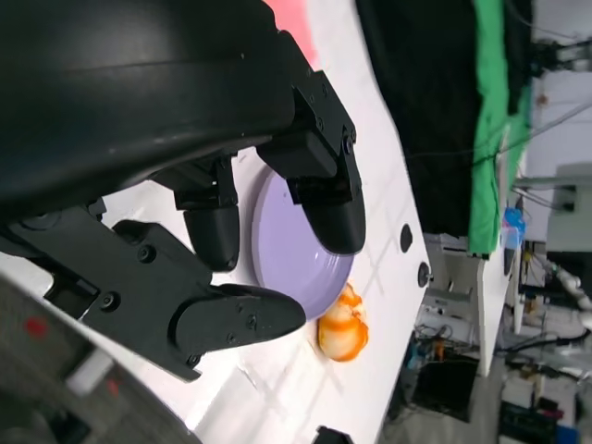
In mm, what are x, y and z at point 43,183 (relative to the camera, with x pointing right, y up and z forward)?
(-39, 6, 55)

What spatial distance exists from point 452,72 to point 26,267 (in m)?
0.843

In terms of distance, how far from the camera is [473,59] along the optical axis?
768 millimetres

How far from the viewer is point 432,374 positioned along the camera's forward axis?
99.28 inches

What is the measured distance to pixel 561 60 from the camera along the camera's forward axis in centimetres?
106.0

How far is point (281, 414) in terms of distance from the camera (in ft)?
1.407

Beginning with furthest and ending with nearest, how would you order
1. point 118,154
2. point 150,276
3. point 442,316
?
1. point 442,316
2. point 150,276
3. point 118,154

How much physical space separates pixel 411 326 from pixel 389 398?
153 mm

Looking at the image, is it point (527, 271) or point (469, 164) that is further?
point (527, 271)

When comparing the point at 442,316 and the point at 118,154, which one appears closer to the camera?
the point at 118,154

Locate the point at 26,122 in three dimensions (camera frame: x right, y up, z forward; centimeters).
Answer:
(-3.9, 1.4, 5.2)

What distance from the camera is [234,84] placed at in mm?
78

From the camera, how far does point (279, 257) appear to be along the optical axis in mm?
408

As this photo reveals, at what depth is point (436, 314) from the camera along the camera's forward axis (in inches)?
100.77

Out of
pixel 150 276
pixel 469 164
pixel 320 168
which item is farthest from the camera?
pixel 469 164

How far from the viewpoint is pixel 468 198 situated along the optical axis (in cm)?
96.5

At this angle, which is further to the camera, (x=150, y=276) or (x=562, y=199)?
(x=562, y=199)

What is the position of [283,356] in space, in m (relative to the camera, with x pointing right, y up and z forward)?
(-0.020, -0.156, 0.424)

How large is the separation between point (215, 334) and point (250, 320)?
0.013 meters

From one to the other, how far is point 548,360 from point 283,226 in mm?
2368

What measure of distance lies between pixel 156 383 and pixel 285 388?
0.183 metres

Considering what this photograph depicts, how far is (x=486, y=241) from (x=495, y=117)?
329 millimetres

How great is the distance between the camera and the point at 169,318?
0.294 ft
